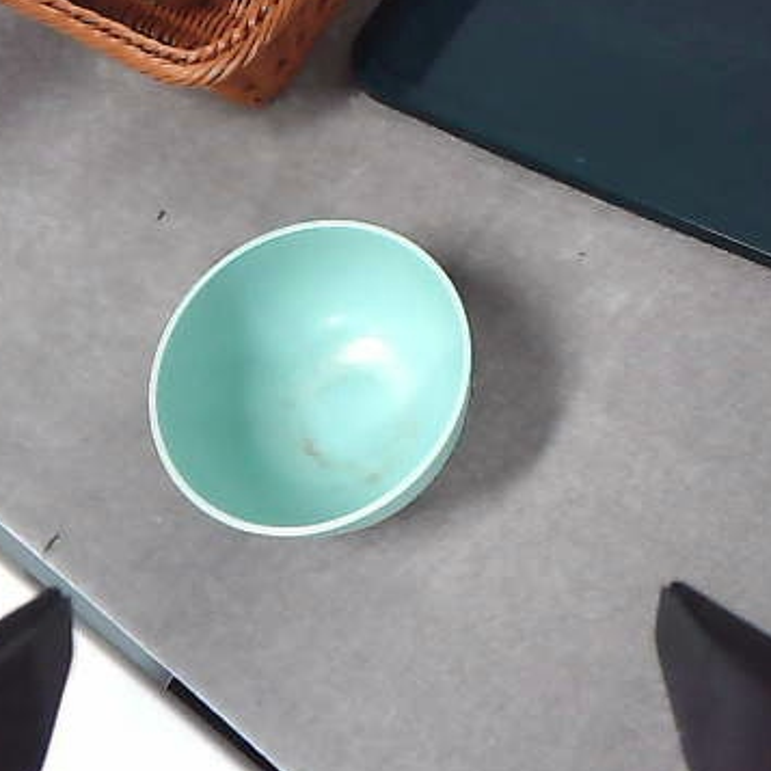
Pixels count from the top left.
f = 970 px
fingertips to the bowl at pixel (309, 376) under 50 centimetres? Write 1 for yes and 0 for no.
1
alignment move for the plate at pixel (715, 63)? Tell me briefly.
Go 14.3 centimetres to the right and 5.0 centimetres up.
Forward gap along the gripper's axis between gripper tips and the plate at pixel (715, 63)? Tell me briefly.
31.5 centimetres forward.
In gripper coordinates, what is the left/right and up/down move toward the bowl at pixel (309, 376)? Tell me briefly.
It's 2.3 centimetres to the left and 6.9 centimetres down.
